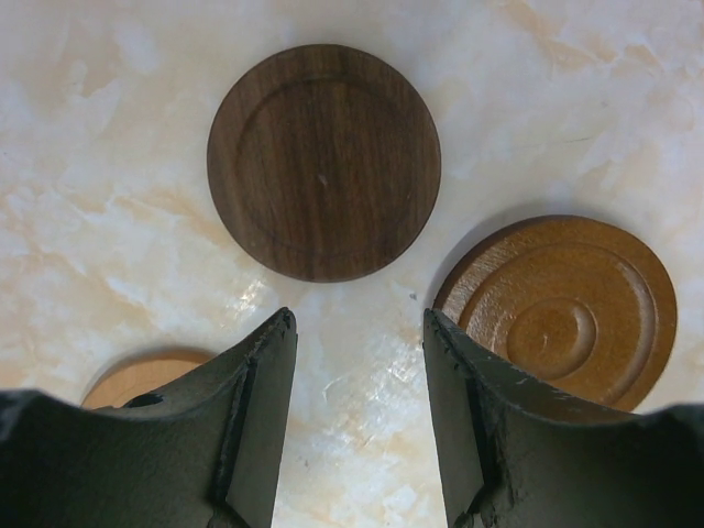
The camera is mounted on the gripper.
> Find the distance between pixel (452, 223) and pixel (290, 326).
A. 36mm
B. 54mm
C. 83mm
C.
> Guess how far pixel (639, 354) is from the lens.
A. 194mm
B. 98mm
A.
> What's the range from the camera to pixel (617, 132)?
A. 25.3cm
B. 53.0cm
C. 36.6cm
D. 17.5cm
D.
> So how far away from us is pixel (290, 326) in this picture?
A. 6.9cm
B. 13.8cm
B.
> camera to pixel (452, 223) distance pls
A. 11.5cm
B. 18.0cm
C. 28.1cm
B.
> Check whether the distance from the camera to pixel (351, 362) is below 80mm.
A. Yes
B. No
B.
